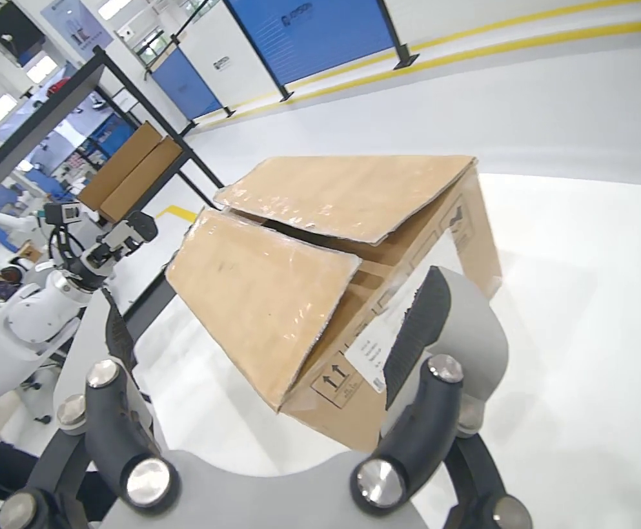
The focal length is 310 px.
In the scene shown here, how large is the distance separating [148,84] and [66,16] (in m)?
1.023

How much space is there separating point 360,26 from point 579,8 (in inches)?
48.09

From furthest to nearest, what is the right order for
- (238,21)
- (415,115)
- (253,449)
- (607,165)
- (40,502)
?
(238,21) → (415,115) → (607,165) → (253,449) → (40,502)

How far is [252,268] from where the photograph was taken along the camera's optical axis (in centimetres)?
28.5

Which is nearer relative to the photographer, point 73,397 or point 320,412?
point 73,397

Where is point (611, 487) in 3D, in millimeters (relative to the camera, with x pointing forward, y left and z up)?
(227, -205, -156)

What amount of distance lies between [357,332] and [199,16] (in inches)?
145.18

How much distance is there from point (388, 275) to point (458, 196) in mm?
82

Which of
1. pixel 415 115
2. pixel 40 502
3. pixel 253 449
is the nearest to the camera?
pixel 40 502

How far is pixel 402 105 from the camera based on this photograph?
73.39 inches

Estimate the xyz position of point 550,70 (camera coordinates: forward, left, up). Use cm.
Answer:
(144.1, -104.0, 86.7)

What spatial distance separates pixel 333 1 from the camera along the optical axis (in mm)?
2047

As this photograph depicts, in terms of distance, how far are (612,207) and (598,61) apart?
60.64 inches

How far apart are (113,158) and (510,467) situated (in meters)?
1.021

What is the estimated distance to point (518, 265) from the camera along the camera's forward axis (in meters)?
0.358

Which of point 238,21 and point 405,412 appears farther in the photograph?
point 238,21

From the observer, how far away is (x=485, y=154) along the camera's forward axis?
1.331m

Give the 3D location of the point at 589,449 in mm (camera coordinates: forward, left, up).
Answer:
(246, -201, -138)

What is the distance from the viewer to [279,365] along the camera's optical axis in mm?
223

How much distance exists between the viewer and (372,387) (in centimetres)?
26.2

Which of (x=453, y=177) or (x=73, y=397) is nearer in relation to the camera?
(x=73, y=397)

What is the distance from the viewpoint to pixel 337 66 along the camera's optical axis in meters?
2.483

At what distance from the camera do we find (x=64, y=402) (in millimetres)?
72
